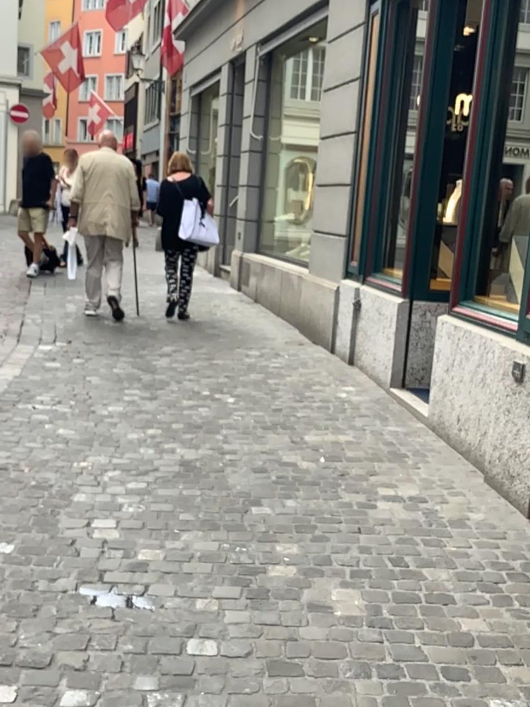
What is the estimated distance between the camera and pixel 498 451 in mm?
4618

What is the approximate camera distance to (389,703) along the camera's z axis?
103 inches

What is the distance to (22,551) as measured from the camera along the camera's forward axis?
3495 millimetres

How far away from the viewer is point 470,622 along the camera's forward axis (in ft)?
10.3

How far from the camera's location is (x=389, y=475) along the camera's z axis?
4650 millimetres

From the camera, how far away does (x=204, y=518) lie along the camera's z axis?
395 centimetres

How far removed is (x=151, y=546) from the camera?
3.62 metres

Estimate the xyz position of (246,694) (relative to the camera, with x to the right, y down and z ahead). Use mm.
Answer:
(-48, 887, 2626)

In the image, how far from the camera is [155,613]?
121 inches

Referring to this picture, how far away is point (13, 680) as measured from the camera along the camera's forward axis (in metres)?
2.62
